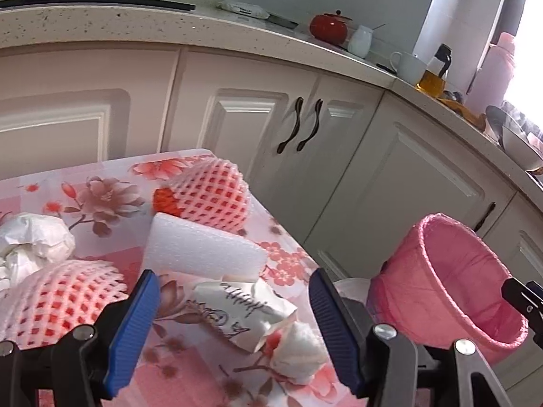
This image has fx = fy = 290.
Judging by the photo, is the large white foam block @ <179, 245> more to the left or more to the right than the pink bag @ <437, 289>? left
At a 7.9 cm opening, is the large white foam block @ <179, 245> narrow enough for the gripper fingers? yes
